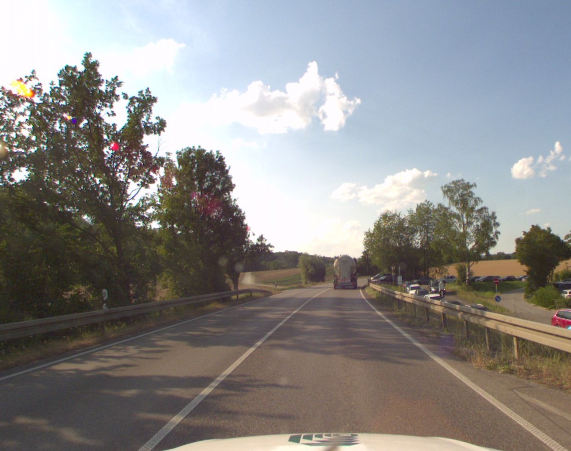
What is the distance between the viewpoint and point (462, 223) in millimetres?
56804

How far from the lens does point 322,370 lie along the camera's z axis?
6.54m

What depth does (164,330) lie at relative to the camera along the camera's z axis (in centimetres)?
1287

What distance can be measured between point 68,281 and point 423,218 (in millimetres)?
69745

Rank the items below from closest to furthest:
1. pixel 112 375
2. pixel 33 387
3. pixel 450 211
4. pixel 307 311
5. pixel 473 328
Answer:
1. pixel 33 387
2. pixel 112 375
3. pixel 473 328
4. pixel 307 311
5. pixel 450 211

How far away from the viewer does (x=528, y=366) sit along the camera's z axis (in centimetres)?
610

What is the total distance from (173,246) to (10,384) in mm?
16391

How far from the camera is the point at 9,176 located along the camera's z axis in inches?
676

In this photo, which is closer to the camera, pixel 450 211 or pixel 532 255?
pixel 532 255

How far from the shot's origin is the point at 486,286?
230ft

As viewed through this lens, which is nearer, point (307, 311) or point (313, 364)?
point (313, 364)

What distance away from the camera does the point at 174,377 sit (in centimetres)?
639

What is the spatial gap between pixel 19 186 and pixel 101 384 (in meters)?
14.4

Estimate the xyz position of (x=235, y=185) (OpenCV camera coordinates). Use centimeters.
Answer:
(-360, -287, 3273)

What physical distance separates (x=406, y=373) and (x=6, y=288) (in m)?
13.4

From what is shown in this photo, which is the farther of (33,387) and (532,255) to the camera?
(532,255)

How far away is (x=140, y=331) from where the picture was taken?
42.1ft

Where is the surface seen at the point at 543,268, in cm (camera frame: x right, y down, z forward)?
(3325, 542, 5179)

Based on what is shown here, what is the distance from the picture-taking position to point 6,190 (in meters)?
17.4

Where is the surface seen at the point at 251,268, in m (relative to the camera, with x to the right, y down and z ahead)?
(-4.61, 6.15, 60.51)

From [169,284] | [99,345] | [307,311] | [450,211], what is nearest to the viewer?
[99,345]

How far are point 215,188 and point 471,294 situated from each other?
34.9 meters

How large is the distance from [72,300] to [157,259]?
21.9 ft
